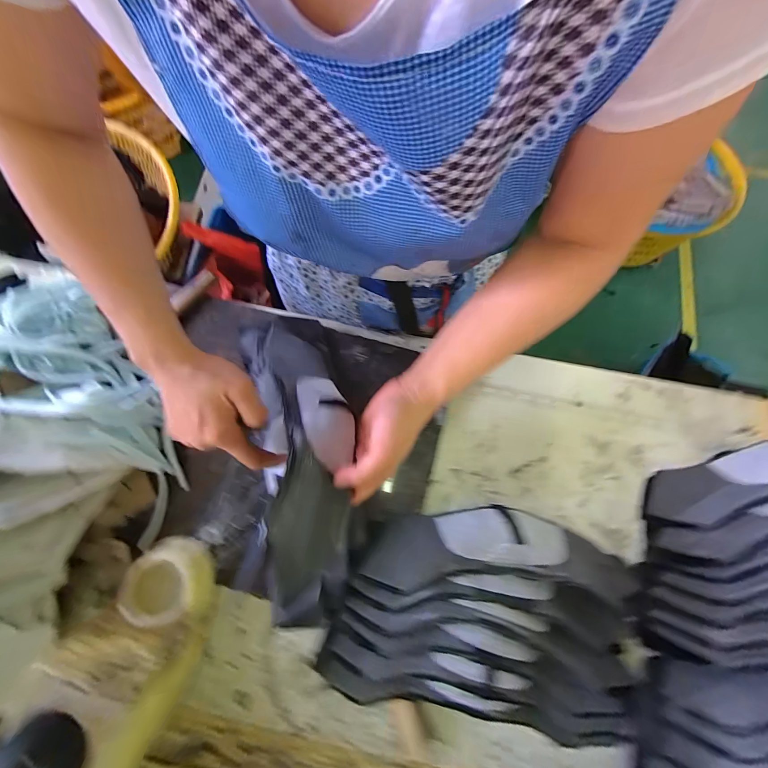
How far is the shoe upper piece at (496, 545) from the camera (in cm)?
39.6
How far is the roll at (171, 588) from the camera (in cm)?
37.4
